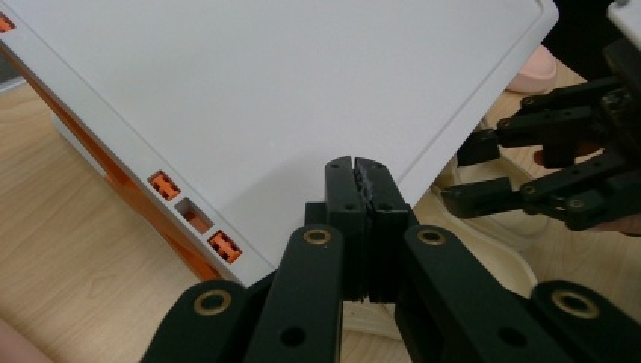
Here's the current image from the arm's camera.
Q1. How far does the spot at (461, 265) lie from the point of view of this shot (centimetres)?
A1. 6.4

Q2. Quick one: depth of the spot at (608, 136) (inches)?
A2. 7.4

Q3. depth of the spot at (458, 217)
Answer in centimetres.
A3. 21.2

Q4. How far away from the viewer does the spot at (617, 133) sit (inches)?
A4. 7.0

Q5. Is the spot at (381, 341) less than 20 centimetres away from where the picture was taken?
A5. No

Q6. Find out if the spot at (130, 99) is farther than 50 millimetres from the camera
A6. Yes

